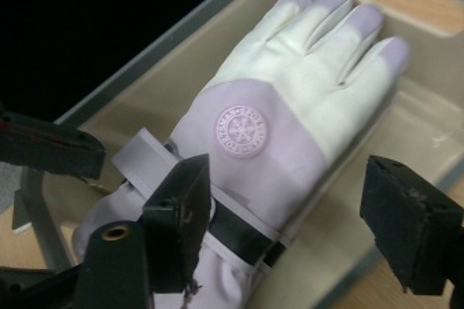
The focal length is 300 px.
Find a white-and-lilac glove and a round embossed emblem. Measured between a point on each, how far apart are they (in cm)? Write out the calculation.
White-and-lilac glove: at (291, 98), depth ≈ 17.2 cm
Round embossed emblem: at (240, 124), depth ≈ 16.8 cm
Gap in the image plane ≈ 3.3 cm
Depth gap = 17.2 - 16.8 = 0.4 cm
Distance = √(gap in the image plane² + depth gap²) = √(3.3² + 0.4²) = 3.3 cm
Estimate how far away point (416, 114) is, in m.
0.23
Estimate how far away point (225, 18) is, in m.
0.23
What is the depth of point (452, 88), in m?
0.21
